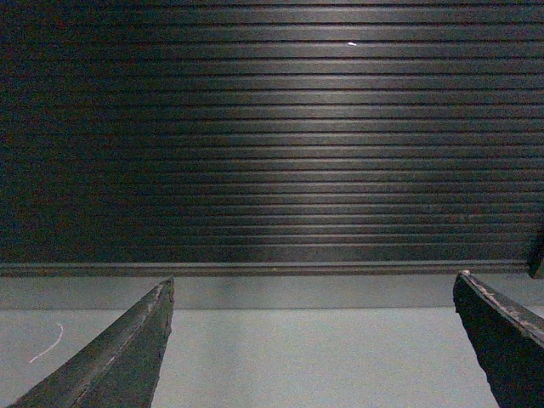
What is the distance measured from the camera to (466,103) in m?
0.547

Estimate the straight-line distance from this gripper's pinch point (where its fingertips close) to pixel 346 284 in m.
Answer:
0.621

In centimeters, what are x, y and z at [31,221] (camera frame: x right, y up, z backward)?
(-45.9, -2.0, -63.3)

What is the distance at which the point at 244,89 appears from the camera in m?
0.536

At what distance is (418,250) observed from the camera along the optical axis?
0.675 m

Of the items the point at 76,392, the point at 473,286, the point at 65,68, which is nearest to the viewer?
the point at 76,392

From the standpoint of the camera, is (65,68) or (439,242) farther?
(439,242)

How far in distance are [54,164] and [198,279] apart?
1.082 feet

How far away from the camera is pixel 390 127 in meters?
0.565

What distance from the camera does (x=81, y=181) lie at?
0.606 meters

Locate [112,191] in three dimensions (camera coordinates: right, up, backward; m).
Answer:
(-0.295, 0.034, -0.606)

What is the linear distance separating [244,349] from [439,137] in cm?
52.1

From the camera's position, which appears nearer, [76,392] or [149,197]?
[76,392]

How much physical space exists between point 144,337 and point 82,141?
1.985 feet

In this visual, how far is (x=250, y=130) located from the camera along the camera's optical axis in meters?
0.564

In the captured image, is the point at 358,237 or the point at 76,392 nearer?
the point at 76,392

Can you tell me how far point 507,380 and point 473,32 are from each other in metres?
0.570

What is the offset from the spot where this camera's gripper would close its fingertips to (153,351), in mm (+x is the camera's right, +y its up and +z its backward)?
(-41, -13, 15)

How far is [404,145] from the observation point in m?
0.588

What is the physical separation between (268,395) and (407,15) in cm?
65.7

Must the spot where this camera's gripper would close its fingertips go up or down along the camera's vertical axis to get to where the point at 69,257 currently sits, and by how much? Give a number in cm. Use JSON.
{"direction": "down", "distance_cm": 7.0}

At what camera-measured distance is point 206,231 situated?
65.7cm

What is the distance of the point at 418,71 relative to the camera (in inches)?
20.58

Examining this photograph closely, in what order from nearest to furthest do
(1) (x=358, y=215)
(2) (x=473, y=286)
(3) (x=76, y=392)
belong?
(3) (x=76, y=392) → (2) (x=473, y=286) → (1) (x=358, y=215)

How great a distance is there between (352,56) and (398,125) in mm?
135

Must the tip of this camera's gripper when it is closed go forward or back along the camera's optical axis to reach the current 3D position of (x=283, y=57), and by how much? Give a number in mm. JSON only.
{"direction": "forward", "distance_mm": 412}

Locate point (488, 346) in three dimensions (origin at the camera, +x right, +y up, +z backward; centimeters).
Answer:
(5.2, -3.3, -8.3)
